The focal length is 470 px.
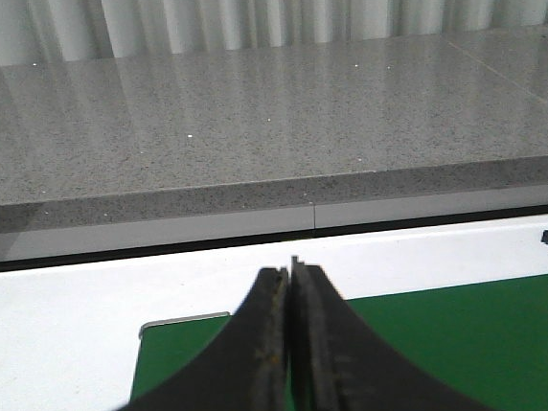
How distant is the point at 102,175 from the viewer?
611 mm

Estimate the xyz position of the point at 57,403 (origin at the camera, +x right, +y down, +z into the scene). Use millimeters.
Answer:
(-198, 181, 446)

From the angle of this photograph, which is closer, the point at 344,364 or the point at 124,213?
the point at 344,364

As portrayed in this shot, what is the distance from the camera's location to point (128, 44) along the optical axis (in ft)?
3.509

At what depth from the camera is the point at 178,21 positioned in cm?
104.7

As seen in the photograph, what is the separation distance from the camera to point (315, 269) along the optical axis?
11.9 cm

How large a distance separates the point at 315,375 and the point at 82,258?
0.607 meters

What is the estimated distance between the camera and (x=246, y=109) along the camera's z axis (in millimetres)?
772

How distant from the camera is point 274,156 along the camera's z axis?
625 mm

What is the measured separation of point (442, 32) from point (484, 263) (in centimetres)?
74.6

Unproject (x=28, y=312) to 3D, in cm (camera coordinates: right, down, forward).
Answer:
(-27.8, 12.1, 55.0)

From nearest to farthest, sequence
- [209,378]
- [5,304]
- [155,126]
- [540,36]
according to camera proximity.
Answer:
[209,378] < [5,304] < [155,126] < [540,36]

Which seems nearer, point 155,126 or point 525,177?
point 525,177

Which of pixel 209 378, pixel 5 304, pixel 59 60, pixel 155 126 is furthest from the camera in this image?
pixel 59 60

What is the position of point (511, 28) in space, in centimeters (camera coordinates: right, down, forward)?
(56.9, -42.6, 110.7)

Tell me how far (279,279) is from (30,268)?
23.55 inches

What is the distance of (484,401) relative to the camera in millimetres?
339

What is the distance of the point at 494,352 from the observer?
37.1cm

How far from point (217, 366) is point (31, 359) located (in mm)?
497

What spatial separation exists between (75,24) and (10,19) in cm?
13.5

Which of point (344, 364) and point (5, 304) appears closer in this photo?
point (344, 364)

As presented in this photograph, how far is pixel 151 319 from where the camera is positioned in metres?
0.528

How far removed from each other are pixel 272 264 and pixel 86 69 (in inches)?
27.39
